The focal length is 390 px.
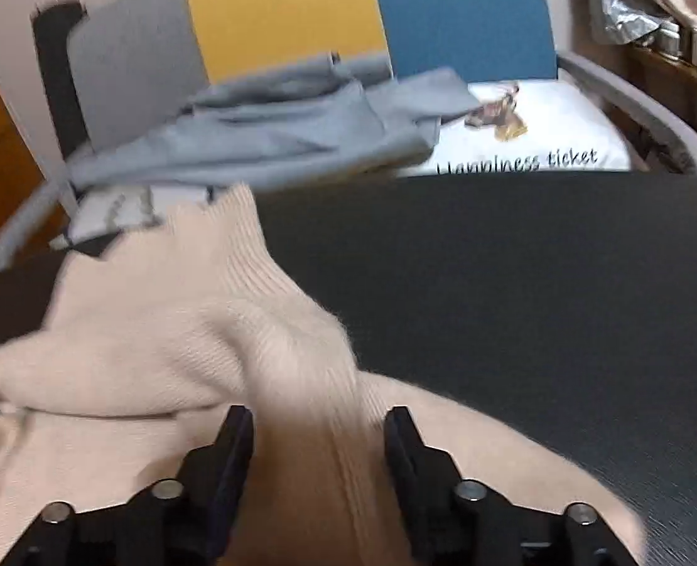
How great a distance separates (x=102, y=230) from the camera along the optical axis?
0.542 meters

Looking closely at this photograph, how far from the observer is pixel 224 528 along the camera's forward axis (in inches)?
2.64

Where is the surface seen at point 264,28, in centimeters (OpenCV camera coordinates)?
(-15.3, -50.5, 62.5)

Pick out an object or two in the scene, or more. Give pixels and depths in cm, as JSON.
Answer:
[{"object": "white printed cushion", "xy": [524, 150], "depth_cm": 49.5}, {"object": "sweater", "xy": [167, 350], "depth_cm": 15.0}]

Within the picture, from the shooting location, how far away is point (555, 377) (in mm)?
165

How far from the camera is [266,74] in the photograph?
602 mm

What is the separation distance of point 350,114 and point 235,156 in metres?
0.196

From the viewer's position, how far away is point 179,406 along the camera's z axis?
0.497 feet

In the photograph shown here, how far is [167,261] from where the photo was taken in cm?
23.8

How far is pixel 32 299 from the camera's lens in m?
0.304

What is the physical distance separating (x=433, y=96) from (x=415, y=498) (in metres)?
0.597

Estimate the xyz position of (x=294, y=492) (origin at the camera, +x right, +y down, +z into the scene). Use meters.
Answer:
(-0.016, 0.064, 0.105)

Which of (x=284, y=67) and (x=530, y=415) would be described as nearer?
(x=530, y=415)

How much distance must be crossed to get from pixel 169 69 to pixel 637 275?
0.861 meters

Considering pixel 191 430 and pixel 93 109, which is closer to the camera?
pixel 191 430

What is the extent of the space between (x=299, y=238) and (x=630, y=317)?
226 mm

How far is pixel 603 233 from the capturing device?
0.751 ft
